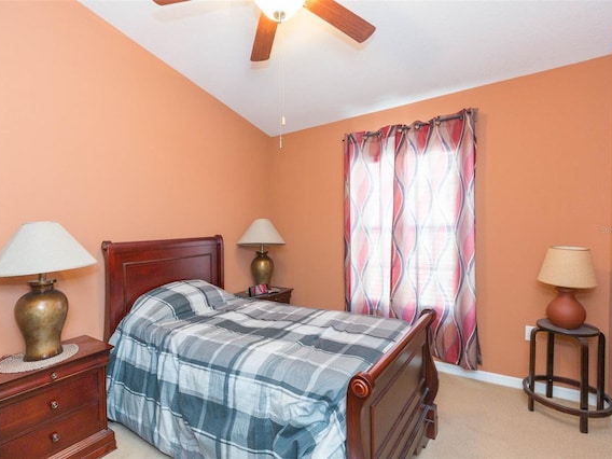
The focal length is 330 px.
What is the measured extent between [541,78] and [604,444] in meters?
2.58

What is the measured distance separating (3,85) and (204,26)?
136cm

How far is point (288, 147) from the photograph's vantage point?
400 centimetres

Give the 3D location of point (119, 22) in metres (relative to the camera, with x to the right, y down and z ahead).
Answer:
(-1.44, -1.59, 2.44)

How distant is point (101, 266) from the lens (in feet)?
7.93

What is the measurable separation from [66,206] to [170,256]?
883mm

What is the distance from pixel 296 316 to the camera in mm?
2440

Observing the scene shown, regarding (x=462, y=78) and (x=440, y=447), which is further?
(x=462, y=78)

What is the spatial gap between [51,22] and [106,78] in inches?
17.0

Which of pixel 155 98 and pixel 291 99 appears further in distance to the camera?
pixel 291 99

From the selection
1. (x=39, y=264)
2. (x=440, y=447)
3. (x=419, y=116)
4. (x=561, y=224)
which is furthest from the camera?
(x=419, y=116)

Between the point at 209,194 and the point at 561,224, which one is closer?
the point at 561,224

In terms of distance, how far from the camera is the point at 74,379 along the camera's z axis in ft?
6.09

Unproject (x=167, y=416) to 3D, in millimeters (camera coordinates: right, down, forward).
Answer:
(-808, 1088, 1864)

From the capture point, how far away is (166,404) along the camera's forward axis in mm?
1880

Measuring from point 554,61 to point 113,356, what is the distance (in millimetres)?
3880

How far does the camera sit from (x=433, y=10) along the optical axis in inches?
84.3

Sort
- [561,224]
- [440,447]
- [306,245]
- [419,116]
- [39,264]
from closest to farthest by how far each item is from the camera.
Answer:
[39,264]
[440,447]
[561,224]
[419,116]
[306,245]

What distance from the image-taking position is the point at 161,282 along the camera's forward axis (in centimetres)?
274

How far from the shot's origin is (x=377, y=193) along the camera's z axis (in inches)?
132

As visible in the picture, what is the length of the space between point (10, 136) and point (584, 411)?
4014 millimetres

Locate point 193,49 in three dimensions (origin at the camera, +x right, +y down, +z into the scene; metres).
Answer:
(-0.94, -1.50, 2.68)

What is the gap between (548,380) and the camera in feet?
8.24
